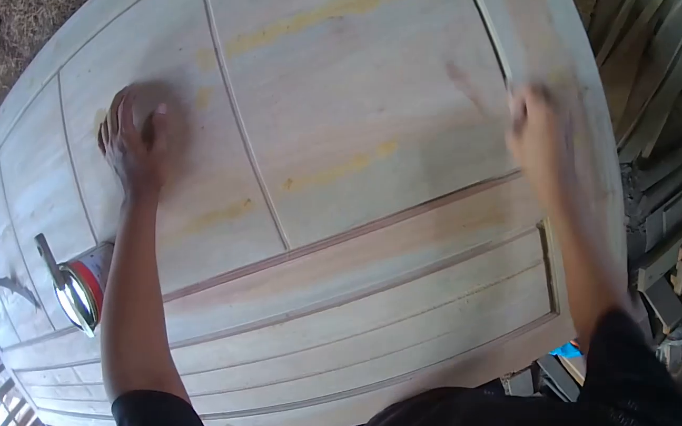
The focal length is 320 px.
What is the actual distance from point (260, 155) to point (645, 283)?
5.929 feet

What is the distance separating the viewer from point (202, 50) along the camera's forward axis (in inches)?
14.38

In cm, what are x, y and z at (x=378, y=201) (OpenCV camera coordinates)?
(4.7, -1.4, 40.6)

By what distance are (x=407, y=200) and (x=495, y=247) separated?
144 millimetres

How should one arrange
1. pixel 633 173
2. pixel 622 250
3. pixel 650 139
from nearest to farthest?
pixel 622 250
pixel 650 139
pixel 633 173

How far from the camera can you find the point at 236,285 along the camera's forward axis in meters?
0.432

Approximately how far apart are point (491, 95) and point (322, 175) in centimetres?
24.1

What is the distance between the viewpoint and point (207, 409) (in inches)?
20.38

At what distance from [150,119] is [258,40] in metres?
0.176

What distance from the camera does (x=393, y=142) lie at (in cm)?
38.7

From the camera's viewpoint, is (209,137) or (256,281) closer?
(209,137)

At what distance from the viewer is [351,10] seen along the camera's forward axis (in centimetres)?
35.2

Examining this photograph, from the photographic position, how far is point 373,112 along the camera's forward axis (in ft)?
1.243

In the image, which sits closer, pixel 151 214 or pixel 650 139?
pixel 151 214

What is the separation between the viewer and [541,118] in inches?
11.78

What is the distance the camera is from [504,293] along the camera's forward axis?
0.426 m

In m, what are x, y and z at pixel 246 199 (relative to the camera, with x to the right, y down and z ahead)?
(-0.124, -0.017, 0.411)

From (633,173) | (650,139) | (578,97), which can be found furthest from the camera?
(633,173)

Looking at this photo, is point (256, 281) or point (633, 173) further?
point (633, 173)

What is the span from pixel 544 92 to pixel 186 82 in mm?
449

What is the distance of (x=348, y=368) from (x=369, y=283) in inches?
6.11

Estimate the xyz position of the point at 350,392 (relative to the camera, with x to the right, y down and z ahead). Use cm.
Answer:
(0.6, 29.5, 47.5)

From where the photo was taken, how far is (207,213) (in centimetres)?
41.5
